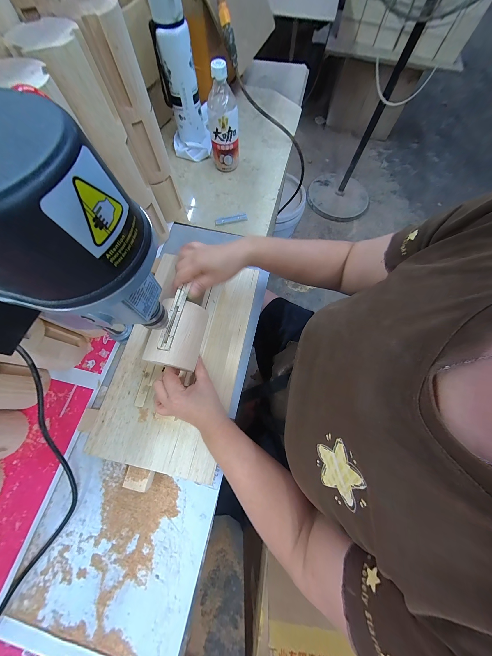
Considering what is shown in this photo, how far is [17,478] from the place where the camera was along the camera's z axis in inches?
13.61

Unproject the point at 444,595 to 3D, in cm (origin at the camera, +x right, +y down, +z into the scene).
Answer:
(10.2, 13.8, 10.8)

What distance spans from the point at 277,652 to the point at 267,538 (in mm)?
240

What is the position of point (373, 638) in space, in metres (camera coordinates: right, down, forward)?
(0.088, 0.214, 0.145)

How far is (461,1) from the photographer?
77.0 centimetres

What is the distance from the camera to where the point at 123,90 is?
0.998 ft

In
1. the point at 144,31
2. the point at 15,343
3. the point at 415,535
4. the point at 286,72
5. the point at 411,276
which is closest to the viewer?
the point at 415,535

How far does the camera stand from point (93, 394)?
1.270 feet

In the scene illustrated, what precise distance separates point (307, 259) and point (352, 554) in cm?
33.6

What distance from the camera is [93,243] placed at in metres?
0.11

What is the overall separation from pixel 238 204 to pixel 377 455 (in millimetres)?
568

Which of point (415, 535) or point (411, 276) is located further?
point (411, 276)

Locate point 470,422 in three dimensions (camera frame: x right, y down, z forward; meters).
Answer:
(0.134, 0.056, 0.126)

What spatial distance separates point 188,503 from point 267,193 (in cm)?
68.3

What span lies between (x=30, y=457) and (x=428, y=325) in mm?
582

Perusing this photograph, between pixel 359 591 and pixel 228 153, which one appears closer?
pixel 359 591

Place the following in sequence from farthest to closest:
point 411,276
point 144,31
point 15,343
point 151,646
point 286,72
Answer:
1. point 286,72
2. point 144,31
3. point 151,646
4. point 411,276
5. point 15,343

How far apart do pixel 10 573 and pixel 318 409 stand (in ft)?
1.68

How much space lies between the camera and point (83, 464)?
1.156 ft

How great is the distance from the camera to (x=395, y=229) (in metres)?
1.49

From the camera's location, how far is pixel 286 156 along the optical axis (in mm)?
593

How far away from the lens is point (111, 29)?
10.12 inches

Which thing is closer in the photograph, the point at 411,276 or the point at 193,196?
the point at 411,276
